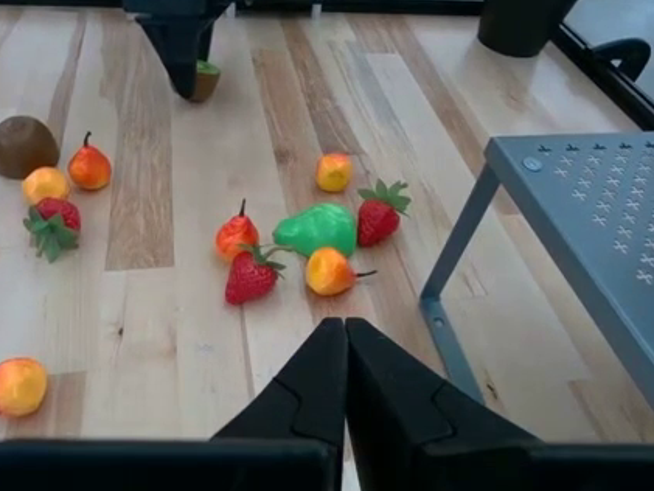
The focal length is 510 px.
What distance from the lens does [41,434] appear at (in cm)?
25.6

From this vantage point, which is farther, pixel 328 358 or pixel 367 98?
pixel 367 98

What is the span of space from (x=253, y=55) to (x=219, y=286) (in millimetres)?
320

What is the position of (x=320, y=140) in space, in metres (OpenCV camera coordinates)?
(-0.007, -0.096, 0.466)

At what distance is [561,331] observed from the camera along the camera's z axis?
1.169 ft

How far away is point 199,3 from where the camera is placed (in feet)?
1.160

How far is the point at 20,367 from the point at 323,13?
556 millimetres

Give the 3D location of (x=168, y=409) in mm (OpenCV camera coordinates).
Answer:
(-89, 92, 277)

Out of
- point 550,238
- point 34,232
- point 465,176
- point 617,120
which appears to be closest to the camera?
point 550,238

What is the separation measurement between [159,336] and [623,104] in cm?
55.7

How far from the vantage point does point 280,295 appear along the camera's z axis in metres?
0.341

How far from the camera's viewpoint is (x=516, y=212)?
43.6 cm

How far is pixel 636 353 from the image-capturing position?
0.185 meters

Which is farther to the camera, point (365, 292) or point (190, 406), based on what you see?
point (365, 292)

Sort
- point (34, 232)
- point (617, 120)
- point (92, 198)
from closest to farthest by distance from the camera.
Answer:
point (34, 232)
point (92, 198)
point (617, 120)

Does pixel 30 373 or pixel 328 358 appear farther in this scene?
pixel 30 373

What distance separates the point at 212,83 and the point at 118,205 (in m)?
0.167

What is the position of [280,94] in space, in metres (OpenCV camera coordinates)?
(-0.048, -0.152, 0.509)

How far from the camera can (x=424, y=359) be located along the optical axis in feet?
1.066

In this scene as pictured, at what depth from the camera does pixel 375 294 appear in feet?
1.162

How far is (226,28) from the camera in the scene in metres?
0.587

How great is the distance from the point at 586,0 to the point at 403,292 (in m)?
3.623

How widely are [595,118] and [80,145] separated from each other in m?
0.523
